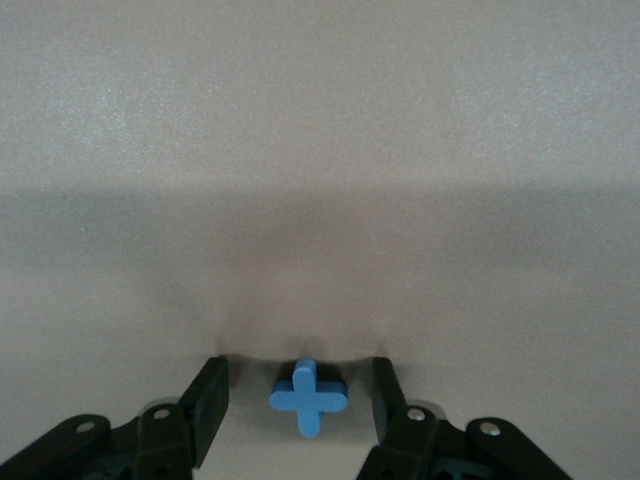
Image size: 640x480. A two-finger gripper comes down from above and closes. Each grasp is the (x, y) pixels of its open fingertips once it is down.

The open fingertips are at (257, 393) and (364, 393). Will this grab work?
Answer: Yes

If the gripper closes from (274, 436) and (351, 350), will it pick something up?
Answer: Yes

